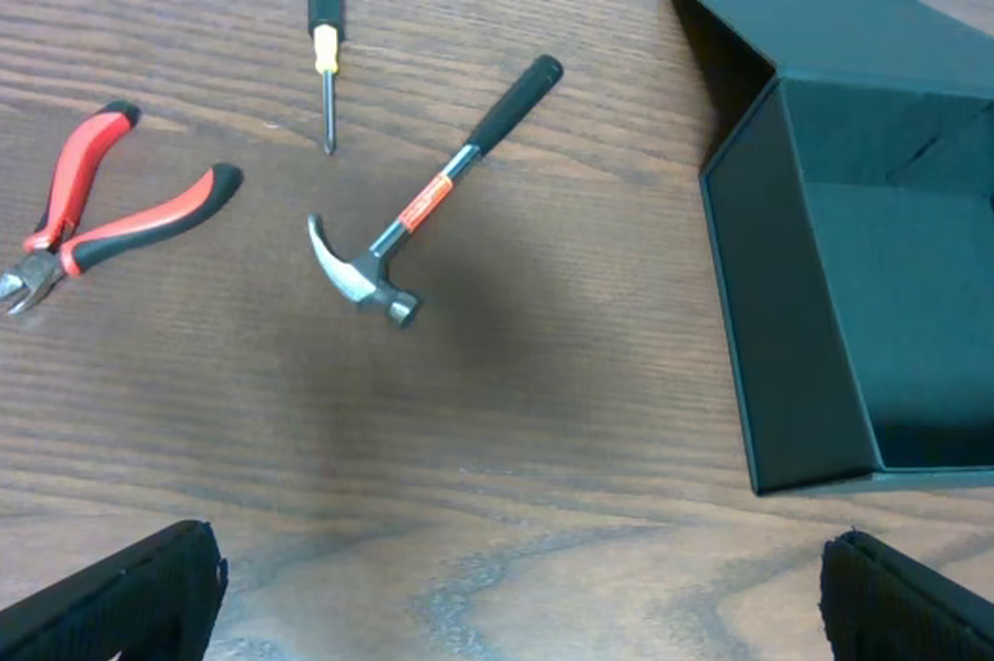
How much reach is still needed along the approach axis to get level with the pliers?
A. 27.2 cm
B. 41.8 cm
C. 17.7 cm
C
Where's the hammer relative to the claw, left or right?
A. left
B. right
A
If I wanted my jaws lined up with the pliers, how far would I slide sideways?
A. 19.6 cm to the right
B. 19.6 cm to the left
B
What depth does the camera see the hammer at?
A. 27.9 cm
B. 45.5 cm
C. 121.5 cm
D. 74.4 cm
A
